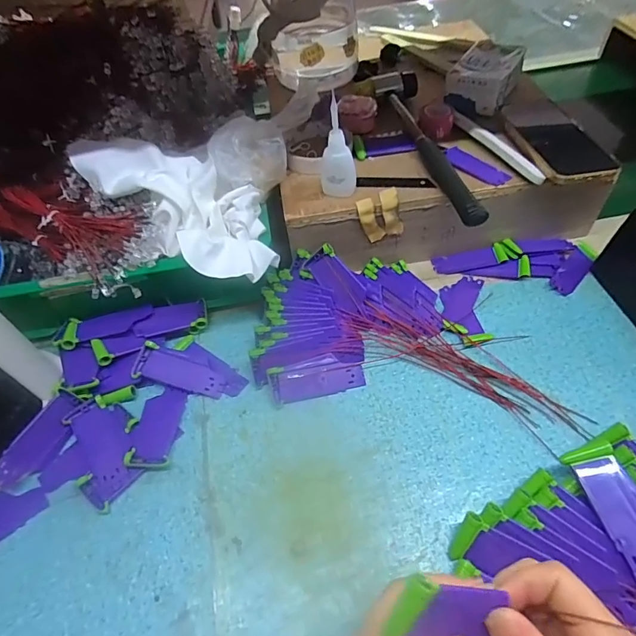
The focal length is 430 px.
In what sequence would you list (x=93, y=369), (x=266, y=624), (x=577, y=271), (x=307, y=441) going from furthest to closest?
(x=577, y=271) > (x=93, y=369) > (x=307, y=441) > (x=266, y=624)

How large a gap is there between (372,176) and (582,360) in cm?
27.9

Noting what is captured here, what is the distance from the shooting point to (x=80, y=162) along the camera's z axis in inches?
16.19

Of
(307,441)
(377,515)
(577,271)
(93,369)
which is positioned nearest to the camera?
(377,515)

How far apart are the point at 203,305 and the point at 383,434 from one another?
23.4cm

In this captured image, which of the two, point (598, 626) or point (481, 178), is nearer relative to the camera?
point (598, 626)

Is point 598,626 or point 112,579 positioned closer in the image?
point 598,626

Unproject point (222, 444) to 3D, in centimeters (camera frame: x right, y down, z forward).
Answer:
(-8.6, 11.3, 38.4)

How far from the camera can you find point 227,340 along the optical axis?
1.490 ft

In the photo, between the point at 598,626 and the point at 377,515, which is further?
the point at 377,515

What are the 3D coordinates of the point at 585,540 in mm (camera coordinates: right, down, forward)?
(186, 155, 297)

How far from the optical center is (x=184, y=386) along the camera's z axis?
0.414m

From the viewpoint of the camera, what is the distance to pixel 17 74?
0.529m

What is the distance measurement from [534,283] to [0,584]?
1.832 ft

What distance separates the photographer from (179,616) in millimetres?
307

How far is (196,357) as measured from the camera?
43.2cm

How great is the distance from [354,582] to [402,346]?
0.680 ft

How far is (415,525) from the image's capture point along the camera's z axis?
0.333 m

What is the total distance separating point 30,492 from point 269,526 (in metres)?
0.214

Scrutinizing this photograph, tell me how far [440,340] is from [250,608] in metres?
0.279

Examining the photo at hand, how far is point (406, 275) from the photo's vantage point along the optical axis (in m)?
0.472

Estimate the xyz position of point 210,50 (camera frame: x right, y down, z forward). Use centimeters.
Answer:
(-13.2, -32.9, 52.5)

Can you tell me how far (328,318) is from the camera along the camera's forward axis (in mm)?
427
